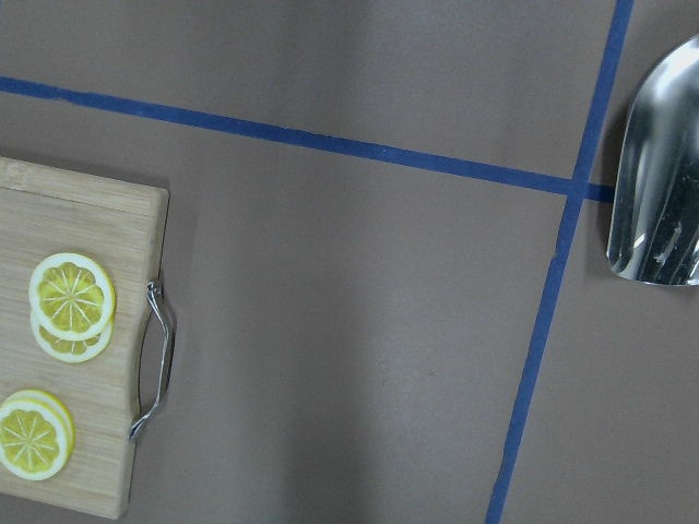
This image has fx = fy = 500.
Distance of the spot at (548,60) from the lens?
30.7 cm
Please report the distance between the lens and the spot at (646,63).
30.3 cm
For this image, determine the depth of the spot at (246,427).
35.9 cm
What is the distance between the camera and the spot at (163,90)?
33.2 cm
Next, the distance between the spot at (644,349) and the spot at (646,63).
17.8 cm
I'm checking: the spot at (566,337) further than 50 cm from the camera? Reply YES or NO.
NO
